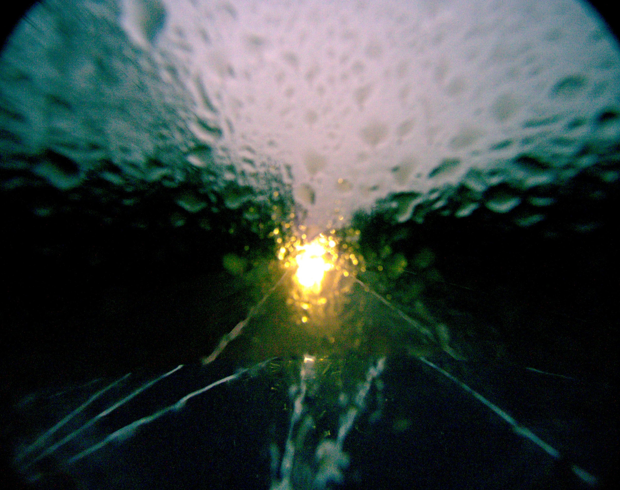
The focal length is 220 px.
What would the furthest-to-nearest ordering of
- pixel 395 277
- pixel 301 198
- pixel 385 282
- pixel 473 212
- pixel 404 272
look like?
pixel 301 198 → pixel 473 212 → pixel 404 272 → pixel 395 277 → pixel 385 282

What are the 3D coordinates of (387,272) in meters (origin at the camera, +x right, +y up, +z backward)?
(4.58, -1.48, -12.99)

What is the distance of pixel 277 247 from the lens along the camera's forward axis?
176 feet

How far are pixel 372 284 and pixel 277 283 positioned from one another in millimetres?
4146

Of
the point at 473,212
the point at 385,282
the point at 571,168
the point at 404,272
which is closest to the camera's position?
the point at 385,282

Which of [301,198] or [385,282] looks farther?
[301,198]

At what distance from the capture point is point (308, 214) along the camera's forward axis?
2010 inches

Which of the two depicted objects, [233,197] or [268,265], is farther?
[233,197]

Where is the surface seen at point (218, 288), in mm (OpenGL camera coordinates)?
(-3934, -1750, -9270)

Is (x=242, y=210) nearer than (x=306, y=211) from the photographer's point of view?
Yes

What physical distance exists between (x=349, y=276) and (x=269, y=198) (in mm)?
40650

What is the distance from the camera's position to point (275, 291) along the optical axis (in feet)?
26.9

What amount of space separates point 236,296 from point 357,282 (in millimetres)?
4943

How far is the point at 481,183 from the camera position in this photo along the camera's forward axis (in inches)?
883

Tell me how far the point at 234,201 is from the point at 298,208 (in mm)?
16839

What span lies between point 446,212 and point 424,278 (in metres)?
16.9

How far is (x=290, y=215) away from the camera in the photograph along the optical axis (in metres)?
47.7

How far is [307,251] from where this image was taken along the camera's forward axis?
2694 centimetres

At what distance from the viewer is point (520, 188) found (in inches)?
744

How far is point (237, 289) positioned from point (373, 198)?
114 feet

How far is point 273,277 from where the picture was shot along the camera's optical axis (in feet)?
39.4

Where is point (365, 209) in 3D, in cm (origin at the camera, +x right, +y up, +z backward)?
(1516, 1068, -6104)

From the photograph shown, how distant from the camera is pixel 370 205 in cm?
6121
